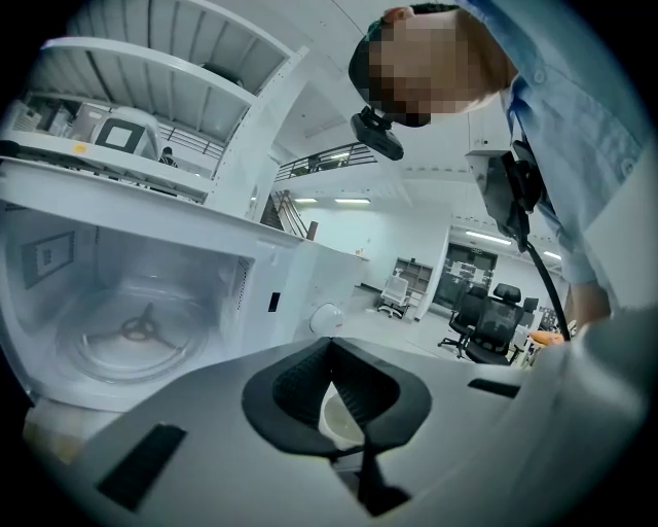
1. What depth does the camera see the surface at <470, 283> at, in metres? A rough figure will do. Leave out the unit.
4.14
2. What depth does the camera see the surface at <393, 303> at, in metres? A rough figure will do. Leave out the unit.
3.20
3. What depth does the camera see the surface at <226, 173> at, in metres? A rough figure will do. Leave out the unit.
0.47
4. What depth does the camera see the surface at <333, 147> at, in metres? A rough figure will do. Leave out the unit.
4.29
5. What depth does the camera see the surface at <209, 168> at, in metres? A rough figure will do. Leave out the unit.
4.22
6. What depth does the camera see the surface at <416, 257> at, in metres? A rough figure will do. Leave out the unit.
3.33
